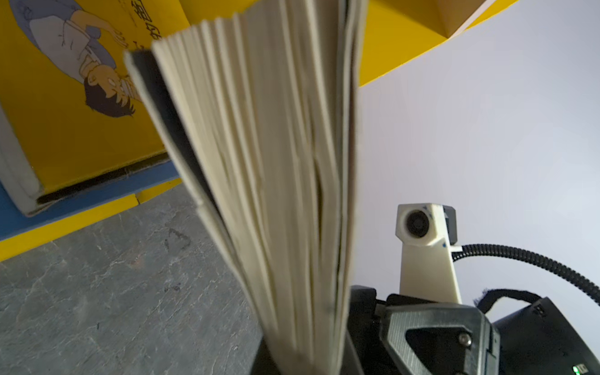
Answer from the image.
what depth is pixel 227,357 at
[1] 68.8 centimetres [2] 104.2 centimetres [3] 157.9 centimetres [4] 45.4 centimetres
[4] 45.4 centimetres
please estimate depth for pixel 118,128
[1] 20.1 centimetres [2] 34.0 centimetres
[1] 20.1 centimetres
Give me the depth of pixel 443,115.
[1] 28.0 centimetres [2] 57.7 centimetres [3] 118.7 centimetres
[2] 57.7 centimetres
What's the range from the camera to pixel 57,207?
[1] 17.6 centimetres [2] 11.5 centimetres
[1] 17.6 centimetres
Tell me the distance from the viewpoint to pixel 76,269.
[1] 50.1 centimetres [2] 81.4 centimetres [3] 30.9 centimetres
[3] 30.9 centimetres
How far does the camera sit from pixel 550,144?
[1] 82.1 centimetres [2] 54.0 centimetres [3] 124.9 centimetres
[2] 54.0 centimetres
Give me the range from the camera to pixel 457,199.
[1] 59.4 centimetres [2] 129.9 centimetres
[1] 59.4 centimetres
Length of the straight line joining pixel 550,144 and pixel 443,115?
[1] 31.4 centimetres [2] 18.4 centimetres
[2] 18.4 centimetres
